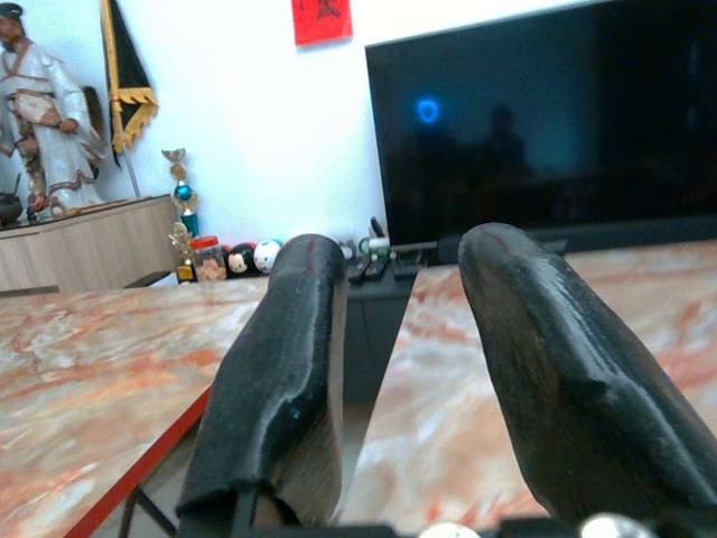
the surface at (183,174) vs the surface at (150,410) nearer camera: the surface at (150,410)
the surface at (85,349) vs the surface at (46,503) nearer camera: the surface at (46,503)
